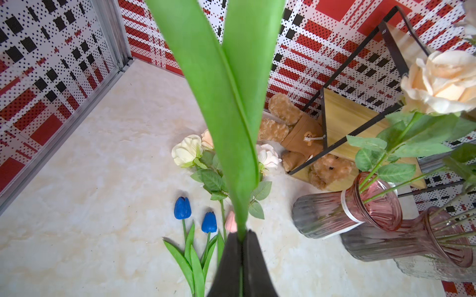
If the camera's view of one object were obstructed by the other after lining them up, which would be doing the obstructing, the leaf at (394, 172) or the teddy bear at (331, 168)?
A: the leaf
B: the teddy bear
A
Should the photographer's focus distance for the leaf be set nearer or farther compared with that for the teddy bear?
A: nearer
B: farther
A
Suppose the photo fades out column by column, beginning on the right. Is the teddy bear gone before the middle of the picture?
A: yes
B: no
A
